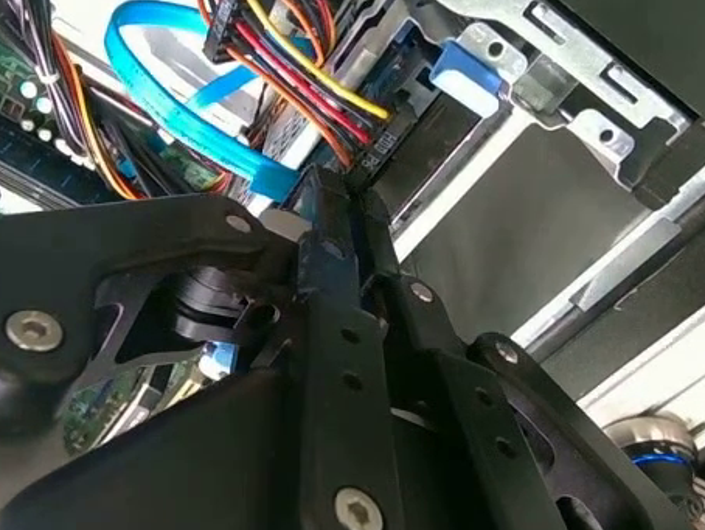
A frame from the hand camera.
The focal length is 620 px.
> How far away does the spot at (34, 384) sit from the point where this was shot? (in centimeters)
6.6 cm.
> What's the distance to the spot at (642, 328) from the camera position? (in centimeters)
16.7 cm.
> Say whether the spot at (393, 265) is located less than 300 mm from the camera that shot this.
Yes.
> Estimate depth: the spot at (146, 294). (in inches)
3.9 in.
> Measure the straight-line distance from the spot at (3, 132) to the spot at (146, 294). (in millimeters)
240 mm.
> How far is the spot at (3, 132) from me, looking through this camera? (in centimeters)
28.3 cm.
